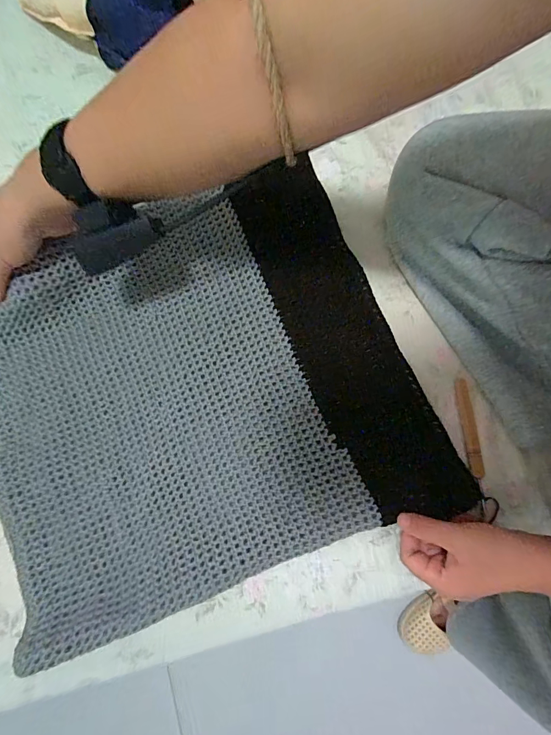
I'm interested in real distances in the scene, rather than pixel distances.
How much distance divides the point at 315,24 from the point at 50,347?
0.328 m

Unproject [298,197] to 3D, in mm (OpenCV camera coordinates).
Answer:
(24, -178, 412)

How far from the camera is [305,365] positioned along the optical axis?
374 mm

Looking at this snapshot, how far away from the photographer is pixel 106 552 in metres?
0.323

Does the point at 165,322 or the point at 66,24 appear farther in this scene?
the point at 66,24

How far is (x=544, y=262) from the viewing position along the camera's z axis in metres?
0.337

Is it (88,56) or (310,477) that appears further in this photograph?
(88,56)

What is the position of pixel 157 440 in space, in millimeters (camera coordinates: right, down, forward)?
(-111, 70, 350)

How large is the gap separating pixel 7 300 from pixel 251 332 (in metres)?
0.228

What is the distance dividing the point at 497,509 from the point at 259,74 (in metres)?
0.392

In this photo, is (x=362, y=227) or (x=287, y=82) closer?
(x=287, y=82)

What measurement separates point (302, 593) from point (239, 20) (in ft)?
1.351

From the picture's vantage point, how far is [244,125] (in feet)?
0.793

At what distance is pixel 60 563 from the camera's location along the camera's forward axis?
0.319 meters

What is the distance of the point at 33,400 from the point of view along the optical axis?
36.0 centimetres

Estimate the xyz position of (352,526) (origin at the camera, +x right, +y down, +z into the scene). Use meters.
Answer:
(0.069, 0.143, 0.326)

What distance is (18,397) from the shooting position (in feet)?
1.177

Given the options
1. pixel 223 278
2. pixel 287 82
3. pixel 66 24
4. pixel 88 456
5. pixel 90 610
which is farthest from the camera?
pixel 66 24

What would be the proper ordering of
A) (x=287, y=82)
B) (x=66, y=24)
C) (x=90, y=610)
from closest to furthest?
(x=287, y=82)
(x=90, y=610)
(x=66, y=24)

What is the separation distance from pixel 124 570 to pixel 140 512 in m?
0.049

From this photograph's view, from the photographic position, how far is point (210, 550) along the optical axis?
0.319 metres

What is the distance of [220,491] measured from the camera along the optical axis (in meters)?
0.339

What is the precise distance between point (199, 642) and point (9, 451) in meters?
0.244
